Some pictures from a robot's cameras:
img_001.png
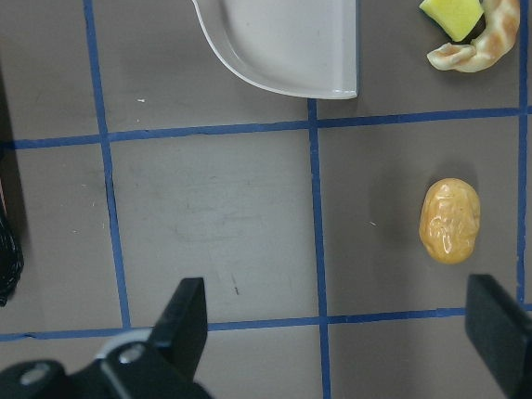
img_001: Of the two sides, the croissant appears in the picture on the right.
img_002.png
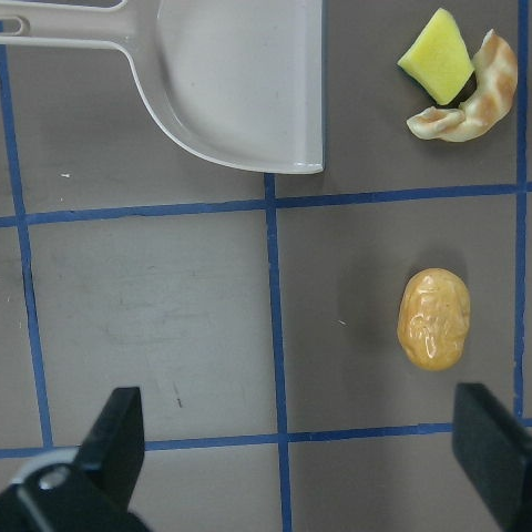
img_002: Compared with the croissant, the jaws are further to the left in the image.
